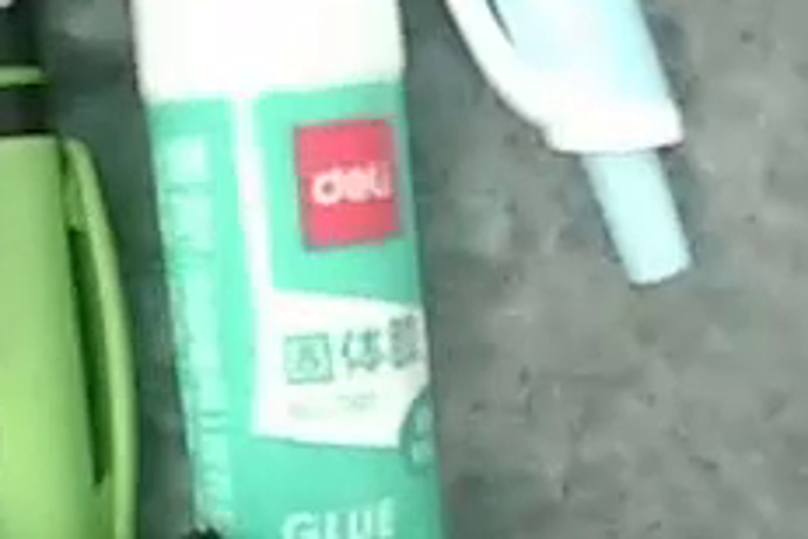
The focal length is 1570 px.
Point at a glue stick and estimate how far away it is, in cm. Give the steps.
Pixel: (288, 309)
Endpoints: (171, 333), (425, 308)
Apparent size = √((425 − 171)² + (333 − 308)²) = 255 px
True size ≈ 2.1 cm
Distance = focal length × true size ÷ apparent size = 1570 × 2.1 ÷ 255 = 12.9 cm
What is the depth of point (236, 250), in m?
0.122
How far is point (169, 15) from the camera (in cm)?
12.2
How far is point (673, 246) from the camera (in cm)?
13.2
